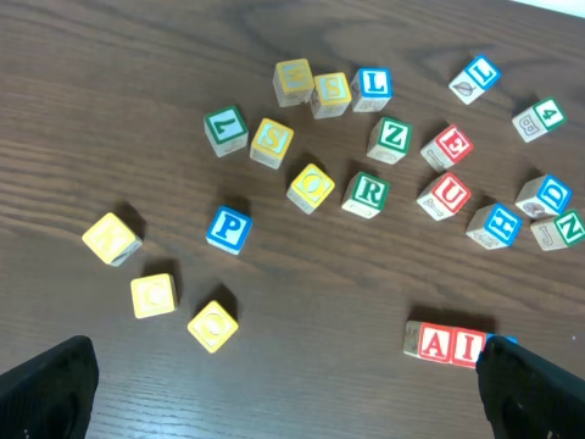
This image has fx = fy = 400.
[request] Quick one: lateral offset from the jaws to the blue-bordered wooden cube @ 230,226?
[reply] For the blue-bordered wooden cube @ 230,226: 4.4 centimeters to the left.
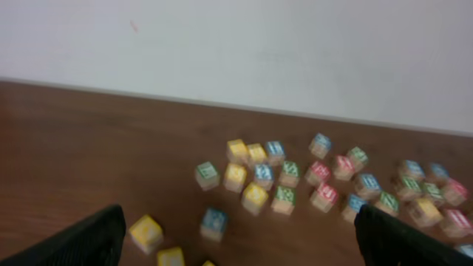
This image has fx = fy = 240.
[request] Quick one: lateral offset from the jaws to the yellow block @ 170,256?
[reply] For the yellow block @ 170,256: 8.7 centimeters to the left.
